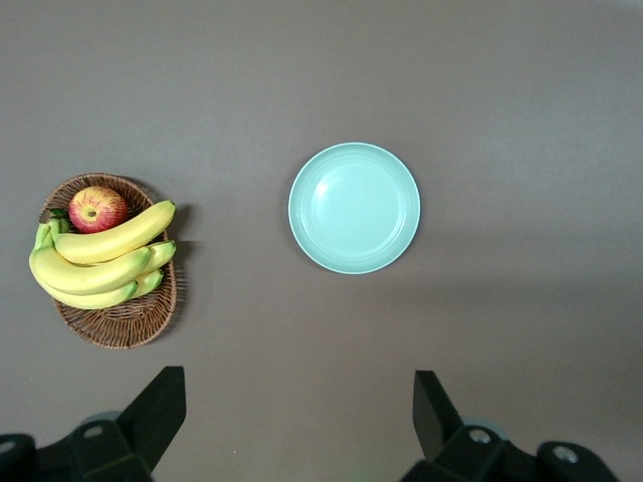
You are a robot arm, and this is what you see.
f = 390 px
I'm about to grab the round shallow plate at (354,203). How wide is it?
roughly 198 mm
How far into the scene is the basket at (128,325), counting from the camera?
roughly 637 mm
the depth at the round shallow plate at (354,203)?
roughly 606 mm
